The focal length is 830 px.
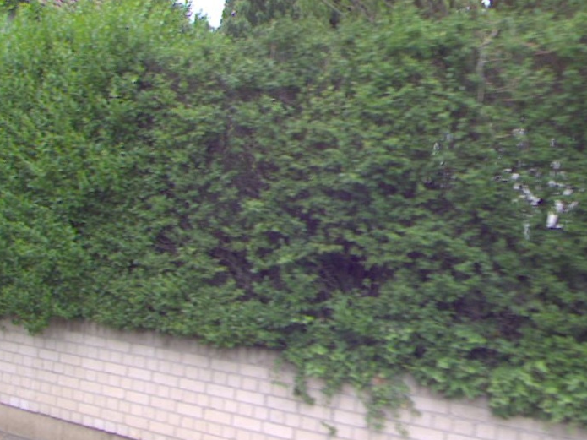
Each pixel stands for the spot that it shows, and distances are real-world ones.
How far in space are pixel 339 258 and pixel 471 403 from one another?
1.38 m

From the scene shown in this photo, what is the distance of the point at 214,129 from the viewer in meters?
5.56

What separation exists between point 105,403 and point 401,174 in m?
2.88

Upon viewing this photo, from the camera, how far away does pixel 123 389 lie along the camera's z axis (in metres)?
6.03

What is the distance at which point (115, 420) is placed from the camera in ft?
19.9

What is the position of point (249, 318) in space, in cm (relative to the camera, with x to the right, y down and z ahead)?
(-28, 61, 528)

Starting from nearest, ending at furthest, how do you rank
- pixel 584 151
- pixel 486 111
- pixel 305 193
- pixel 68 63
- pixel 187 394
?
pixel 584 151 < pixel 486 111 < pixel 305 193 < pixel 187 394 < pixel 68 63

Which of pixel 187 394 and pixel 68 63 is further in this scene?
pixel 68 63

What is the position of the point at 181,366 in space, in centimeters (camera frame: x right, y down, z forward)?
(-78, 98, 573)

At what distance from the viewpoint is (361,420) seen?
4.87m

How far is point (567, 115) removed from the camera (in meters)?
4.10

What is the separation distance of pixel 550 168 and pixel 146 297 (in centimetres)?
292

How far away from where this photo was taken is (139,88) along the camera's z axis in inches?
232

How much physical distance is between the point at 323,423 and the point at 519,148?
1.96 m

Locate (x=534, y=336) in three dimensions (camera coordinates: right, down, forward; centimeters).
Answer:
(126, 58, 425)

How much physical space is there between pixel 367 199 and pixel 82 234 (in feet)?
7.52

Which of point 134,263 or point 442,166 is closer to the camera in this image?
point 442,166

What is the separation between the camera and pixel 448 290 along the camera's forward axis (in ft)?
14.8

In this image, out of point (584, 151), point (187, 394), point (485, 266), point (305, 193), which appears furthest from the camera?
point (187, 394)

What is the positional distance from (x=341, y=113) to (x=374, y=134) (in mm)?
365

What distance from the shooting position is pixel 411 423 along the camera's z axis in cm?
467

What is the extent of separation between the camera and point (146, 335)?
5.96 meters

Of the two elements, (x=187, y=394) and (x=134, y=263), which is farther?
(x=134, y=263)
